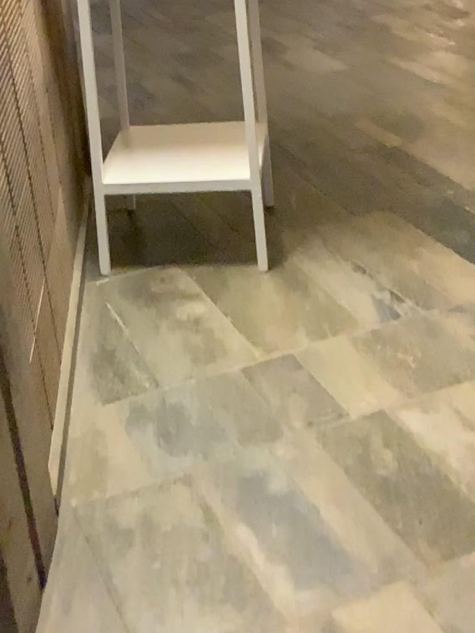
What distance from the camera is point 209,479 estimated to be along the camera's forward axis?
2.09 meters

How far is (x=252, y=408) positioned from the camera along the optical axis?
2.29m

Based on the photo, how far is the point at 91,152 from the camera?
2745 millimetres

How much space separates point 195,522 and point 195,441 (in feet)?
0.85

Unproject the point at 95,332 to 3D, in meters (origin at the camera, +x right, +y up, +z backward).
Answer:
(-0.37, -0.04, -2.63)

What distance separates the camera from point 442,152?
355cm

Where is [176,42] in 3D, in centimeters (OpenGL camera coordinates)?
(-29, 131, -476)

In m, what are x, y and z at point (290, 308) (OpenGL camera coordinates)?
(0.14, 0.02, -2.66)

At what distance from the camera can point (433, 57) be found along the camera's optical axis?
4.43 metres

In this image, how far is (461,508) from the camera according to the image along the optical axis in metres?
1.98

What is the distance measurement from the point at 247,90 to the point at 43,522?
1479 millimetres

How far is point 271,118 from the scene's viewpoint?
3914 mm

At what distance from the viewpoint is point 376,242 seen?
2973 millimetres

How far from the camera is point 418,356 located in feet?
7.98
